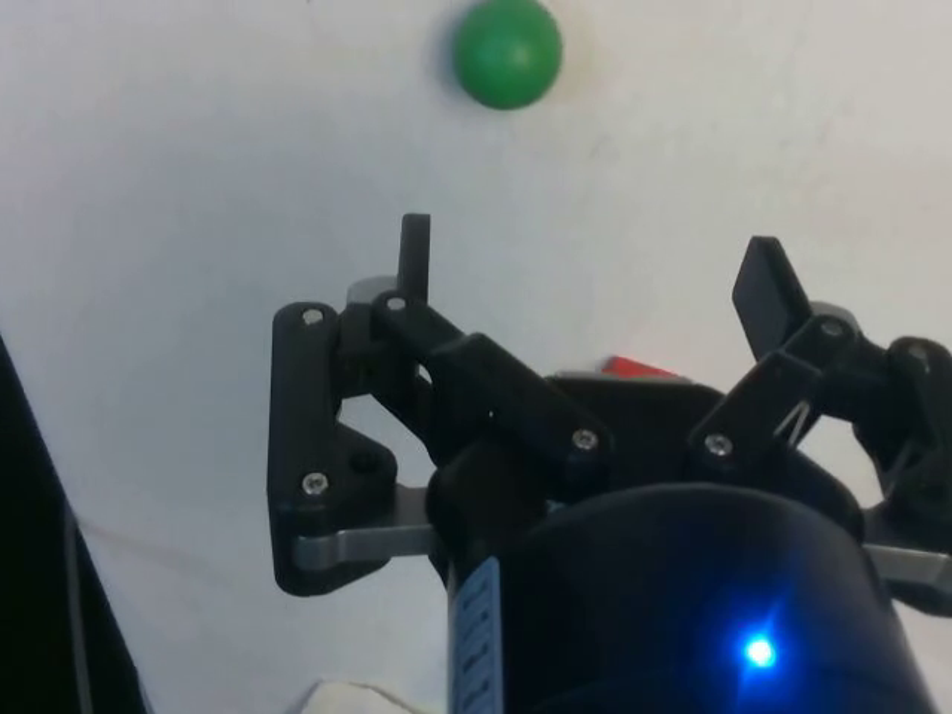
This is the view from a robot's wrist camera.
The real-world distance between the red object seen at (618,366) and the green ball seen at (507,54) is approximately 19.0 cm.
